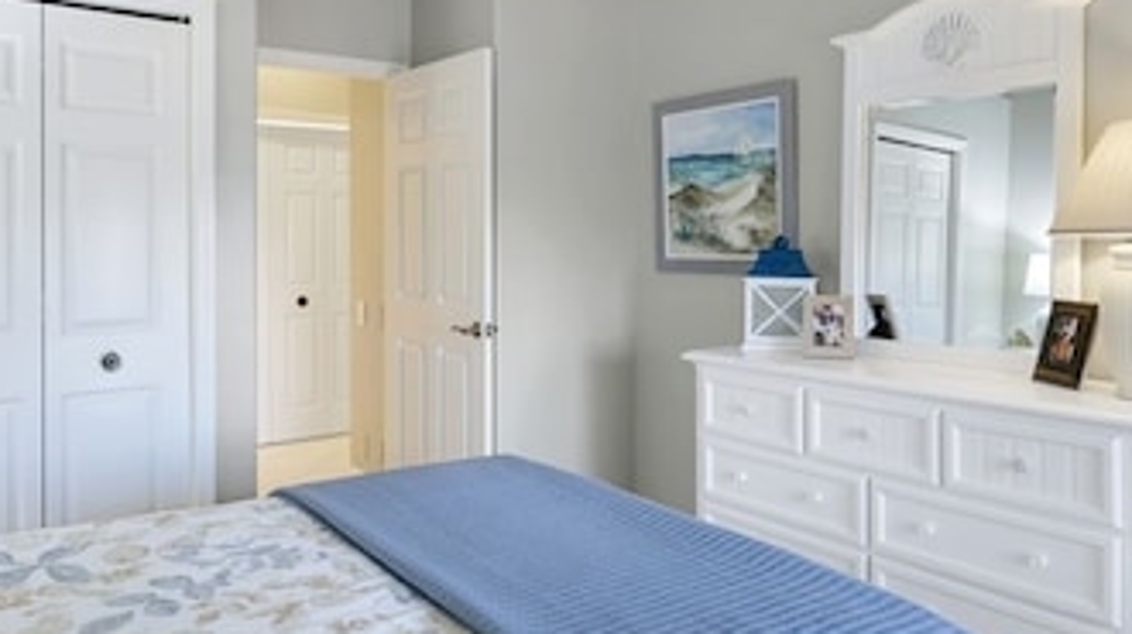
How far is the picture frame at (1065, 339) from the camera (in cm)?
236.9
